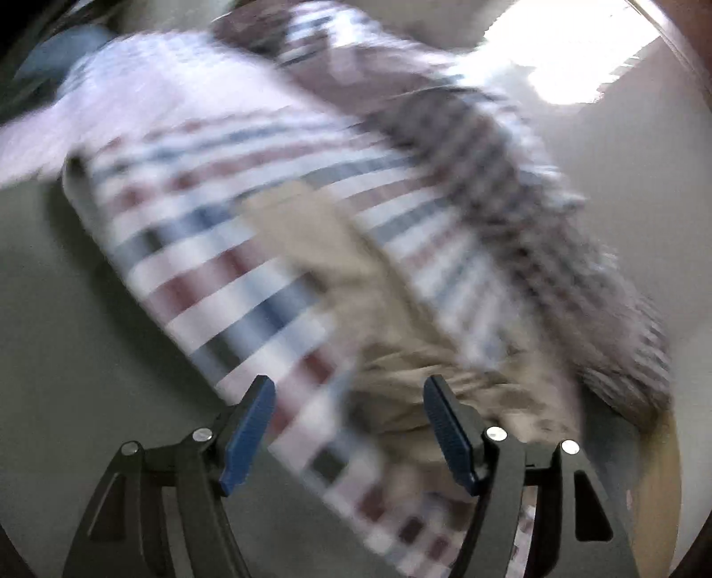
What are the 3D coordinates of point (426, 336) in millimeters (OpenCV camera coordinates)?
(71, 26, 251)

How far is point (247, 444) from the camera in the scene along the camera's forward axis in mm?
78

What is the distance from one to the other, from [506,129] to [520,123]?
22.5 cm

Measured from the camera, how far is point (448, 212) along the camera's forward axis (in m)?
0.448

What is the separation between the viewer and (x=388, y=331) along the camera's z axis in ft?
0.771

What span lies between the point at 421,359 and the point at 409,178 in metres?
0.347

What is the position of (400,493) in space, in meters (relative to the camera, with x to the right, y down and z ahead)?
(0.034, 0.130, 0.159)

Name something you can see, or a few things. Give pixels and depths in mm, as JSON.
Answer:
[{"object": "tan garment", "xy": [401, 356], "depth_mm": 200}, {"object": "checked sheet", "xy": [223, 249], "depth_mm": 194}, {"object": "grey cloth", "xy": [519, 200], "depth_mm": 429}]

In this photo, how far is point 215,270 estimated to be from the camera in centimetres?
18.3

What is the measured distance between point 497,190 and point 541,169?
5.78 inches

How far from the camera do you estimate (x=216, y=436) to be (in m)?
0.070

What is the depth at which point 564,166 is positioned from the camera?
65.5cm

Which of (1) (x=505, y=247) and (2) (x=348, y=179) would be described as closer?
(2) (x=348, y=179)

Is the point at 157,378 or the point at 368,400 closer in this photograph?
the point at 157,378

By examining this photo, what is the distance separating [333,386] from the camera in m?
0.195

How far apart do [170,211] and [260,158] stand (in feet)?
0.421

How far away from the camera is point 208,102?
262 millimetres

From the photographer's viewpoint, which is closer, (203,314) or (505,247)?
(203,314)
